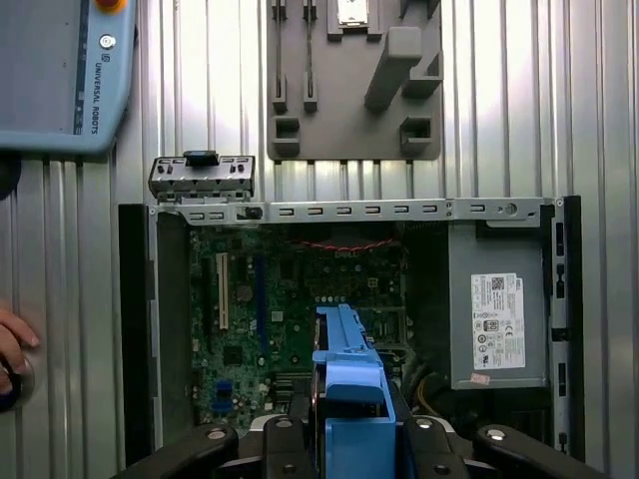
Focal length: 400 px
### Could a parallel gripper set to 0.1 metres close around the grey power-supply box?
Yes.

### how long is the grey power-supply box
0.121 metres.

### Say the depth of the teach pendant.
0.440 metres.

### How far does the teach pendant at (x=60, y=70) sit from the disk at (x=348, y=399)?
0.500 metres.

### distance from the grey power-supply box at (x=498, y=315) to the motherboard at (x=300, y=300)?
0.219 metres.

